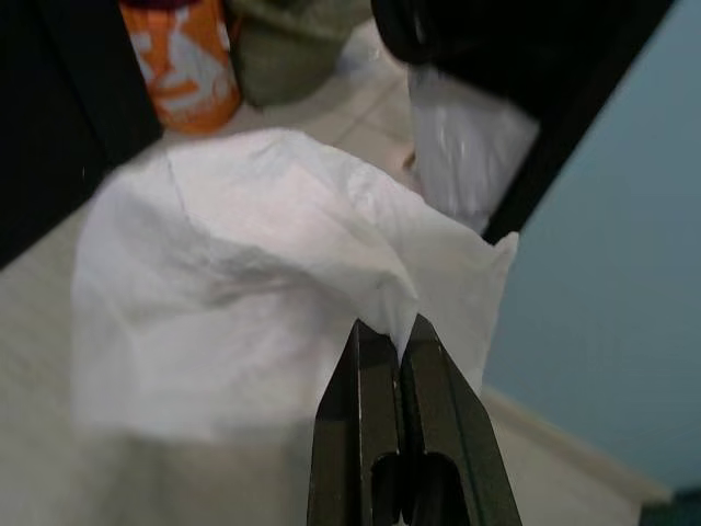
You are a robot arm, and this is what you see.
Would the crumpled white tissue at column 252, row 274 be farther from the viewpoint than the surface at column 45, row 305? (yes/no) No
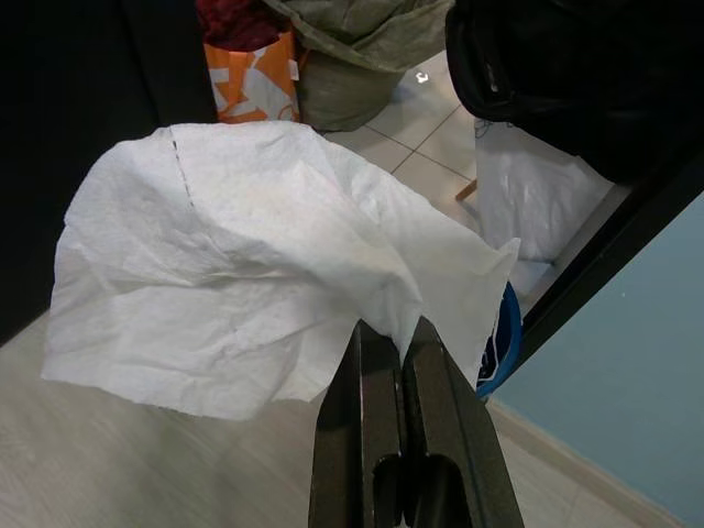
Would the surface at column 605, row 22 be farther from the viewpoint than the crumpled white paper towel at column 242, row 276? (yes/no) Yes
